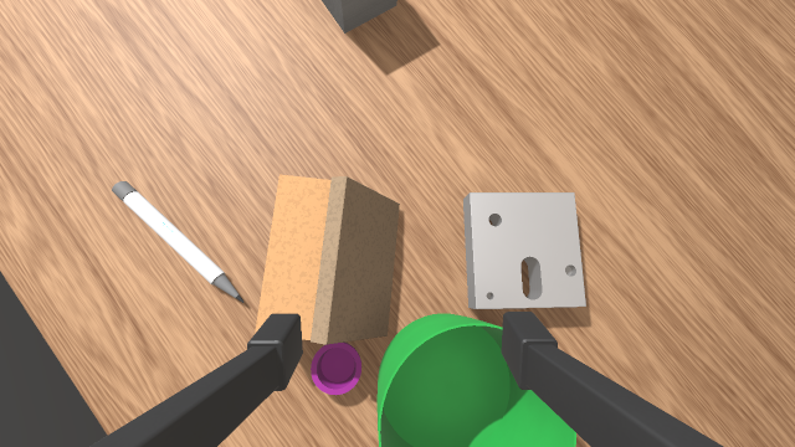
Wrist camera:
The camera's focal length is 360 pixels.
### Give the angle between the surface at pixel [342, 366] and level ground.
0 deg

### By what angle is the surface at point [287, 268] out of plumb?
90 deg

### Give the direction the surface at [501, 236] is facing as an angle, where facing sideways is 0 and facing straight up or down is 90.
90 deg

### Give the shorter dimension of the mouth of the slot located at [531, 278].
1.7 cm

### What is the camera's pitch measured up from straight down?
10 deg

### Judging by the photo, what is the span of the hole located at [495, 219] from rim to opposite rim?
1.1 cm

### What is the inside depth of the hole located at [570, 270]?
0.7 cm

